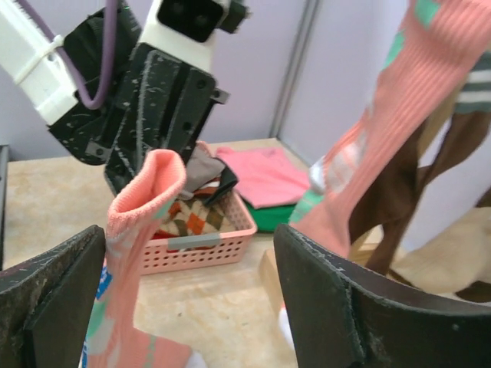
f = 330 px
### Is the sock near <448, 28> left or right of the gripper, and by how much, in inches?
5.8 in right or so.

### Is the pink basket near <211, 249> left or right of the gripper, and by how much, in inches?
0.9 in right or so.

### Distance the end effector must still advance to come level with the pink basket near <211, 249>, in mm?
Still 178 mm.

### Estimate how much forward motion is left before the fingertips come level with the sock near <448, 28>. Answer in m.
That'd be 0.110 m.

